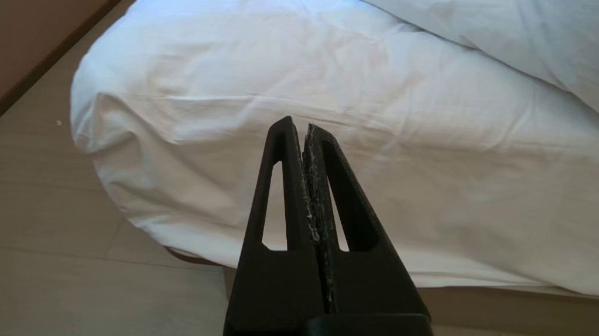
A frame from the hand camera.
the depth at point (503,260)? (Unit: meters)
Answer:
0.501 m
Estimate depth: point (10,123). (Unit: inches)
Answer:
43.8 in
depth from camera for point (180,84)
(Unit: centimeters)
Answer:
42.5 cm
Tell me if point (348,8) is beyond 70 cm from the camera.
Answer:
no
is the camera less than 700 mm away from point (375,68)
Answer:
yes
